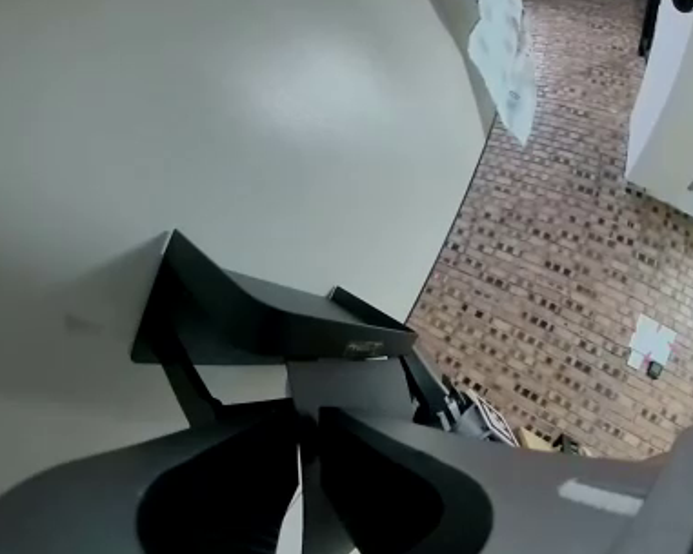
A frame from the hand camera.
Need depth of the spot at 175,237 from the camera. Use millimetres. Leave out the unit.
146
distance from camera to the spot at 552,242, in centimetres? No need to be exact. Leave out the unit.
182
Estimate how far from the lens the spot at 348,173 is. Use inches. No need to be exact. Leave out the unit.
10
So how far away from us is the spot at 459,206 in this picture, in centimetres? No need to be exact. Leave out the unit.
46
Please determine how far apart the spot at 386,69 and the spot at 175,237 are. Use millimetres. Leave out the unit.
239
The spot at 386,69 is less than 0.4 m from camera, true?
yep
